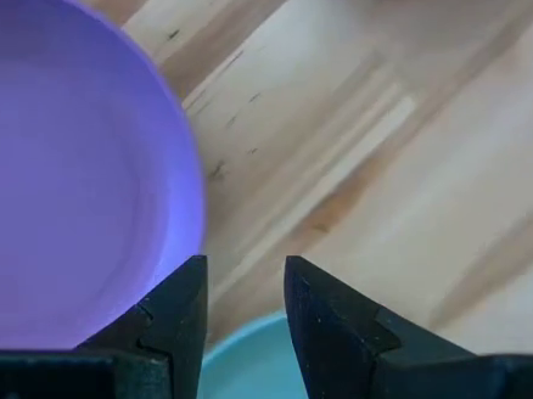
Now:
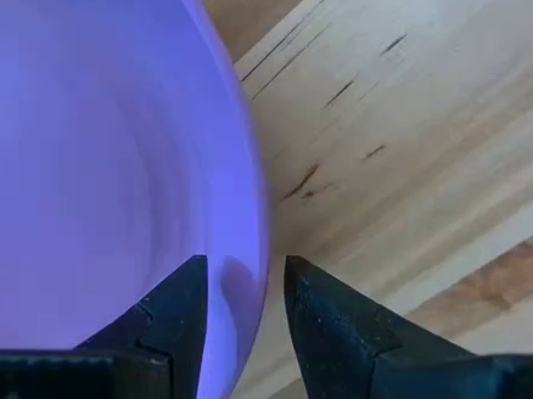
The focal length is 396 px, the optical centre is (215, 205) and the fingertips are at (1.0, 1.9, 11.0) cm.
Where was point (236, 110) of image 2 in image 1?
[186, 139]
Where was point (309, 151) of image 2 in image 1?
[220, 151]
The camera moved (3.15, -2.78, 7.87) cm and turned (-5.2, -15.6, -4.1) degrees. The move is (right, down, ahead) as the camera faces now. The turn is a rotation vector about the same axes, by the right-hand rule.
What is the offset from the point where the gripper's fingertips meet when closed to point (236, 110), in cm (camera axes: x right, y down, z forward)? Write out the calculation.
Match in image 1: (186, 139)
Lens distortion: small
Corrected for the turn = (186, 139) rotated by (5.2, 15.6, 4.1) degrees = (302, 102)
Disparity in x = 302 − 236 = 66 px
Pixels from centre = 302 − 215 = 87 px
Depth = (focal length × move right − pixels from centre × move ahead) ÷ disparity = (396 × 3.15 − 87 × 7.87) ÷ 66 = (1247.4 − 684.69) ÷ 66 = 562.71 ÷ 66 = 8.5 cm
Right of the camera = (x − centre x) × depth ÷ focal length = (236 − 215) × 8.5 ÷ 396 = 0.5 cm
Down from the camera = (y − centre y) × depth ÷ focal length = (110 − 205) × 8.5 ÷ 396 = -2.0 cm
From the fingertips = (right, down, depth) − fingertips = (0.5, -2.0, 8.5) − (1.0, 1.9, 11.0) = (-0.5, -3.9, -2.5) cm
Between the fingers? no
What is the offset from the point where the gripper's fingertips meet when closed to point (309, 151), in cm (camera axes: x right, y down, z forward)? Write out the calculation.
Match in image 1: (220, 151)
Lens distortion: small
Corrected for the turn = (220, 151) rotated by (5.2, 15.6, 4.1) degrees = (338, 115)
Disparity in y = 115 − 151 = -36 px
Pixels from centre = 115 − 205 = -90 px
Depth = (focal length × move down − pixels from centre × move ahead) ÷ disparity = (396 × (-2.78) − (-90) × 7.87) ÷ (-36) = (-1100.88 − (-708.3)) ÷ (-36) = -392.58 ÷ (-36) = 10.9 cm
Right of the camera = (x − centre x) × depth ÷ focal length = (309 − 215) × 10.9 ÷ 396 = 2.6 cm
Down from the camera = (y − centre y) × depth ÷ focal length = (151 − 205) × 10.9 ÷ 396 = -1.5 cm
From the fingertips = (right, down, depth) − fingertips = (2.6, -1.5, 10.9) − (1.0, 1.9, 11.0) = (1.6, -3.4, -0.1) cm
Between the fingers? no
